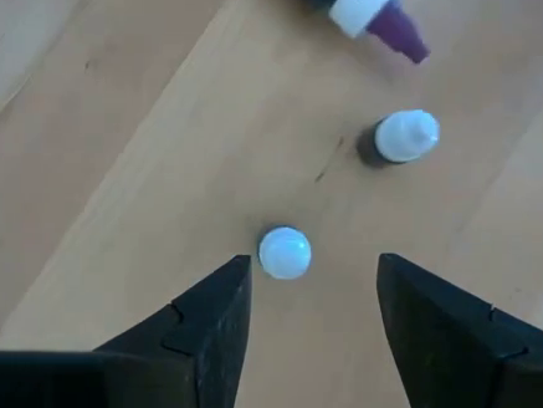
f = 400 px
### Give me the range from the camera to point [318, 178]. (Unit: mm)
Maybe 172 mm.

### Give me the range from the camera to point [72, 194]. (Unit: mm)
Maybe 162 mm.

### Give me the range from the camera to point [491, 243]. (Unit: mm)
Maybe 179 mm.

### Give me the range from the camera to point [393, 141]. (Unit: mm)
Maybe 141 mm.

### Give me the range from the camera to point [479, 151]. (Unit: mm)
Maybe 179 mm.

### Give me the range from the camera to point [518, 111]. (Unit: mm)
Maybe 181 mm.

